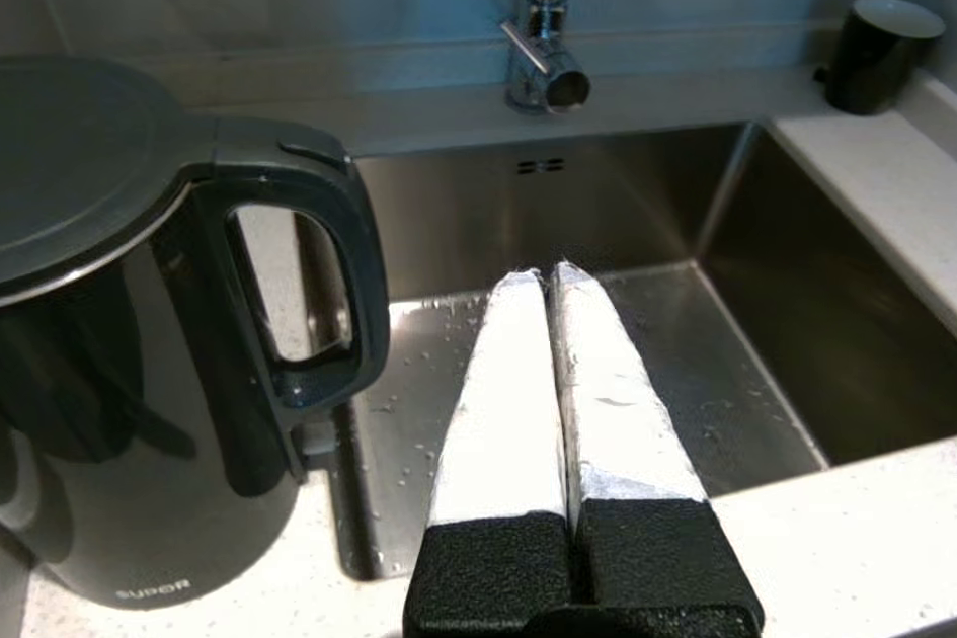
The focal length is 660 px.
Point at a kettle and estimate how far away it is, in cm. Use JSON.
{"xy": [55, 338], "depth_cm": 19.9}
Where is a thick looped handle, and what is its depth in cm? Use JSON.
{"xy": [285, 168], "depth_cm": 22.6}
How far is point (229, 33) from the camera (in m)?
0.585
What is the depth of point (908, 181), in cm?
64.0
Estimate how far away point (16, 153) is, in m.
0.209
